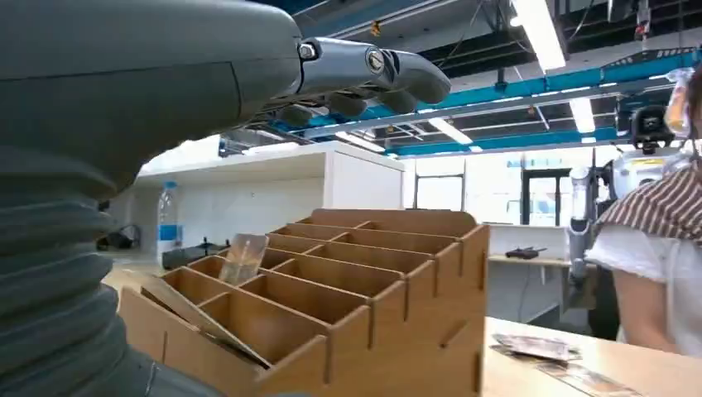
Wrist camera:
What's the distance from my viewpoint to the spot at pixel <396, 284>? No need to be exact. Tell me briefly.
About 7 inches.
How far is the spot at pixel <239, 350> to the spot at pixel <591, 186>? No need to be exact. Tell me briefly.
I'd say 80 inches.
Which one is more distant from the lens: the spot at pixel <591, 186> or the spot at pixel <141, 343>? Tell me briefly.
The spot at pixel <591, 186> is deeper.
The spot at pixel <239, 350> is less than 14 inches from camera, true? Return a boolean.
True
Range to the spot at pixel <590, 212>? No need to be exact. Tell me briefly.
Somewhere near 67 inches.
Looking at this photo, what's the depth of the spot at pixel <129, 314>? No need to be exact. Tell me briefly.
10 inches, roughly.
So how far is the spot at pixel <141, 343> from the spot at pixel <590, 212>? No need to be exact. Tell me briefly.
They're about 77 inches apart.
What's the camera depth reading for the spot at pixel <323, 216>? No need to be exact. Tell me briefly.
I'd say 14 inches.
